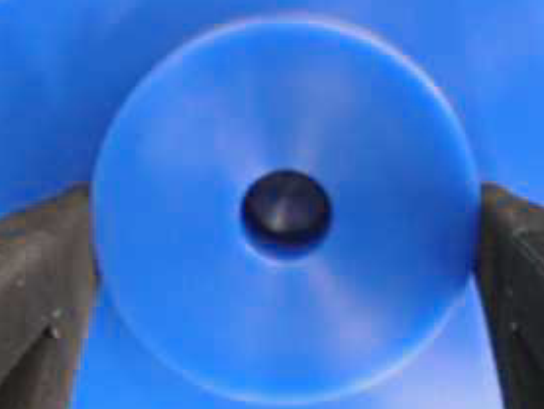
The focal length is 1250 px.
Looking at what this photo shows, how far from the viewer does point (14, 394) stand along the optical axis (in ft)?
0.458

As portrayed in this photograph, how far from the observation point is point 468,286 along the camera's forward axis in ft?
0.513

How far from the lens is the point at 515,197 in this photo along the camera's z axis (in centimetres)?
15.5

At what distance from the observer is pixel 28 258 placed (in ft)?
0.420

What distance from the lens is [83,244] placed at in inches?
5.90

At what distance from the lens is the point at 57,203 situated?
14.9cm
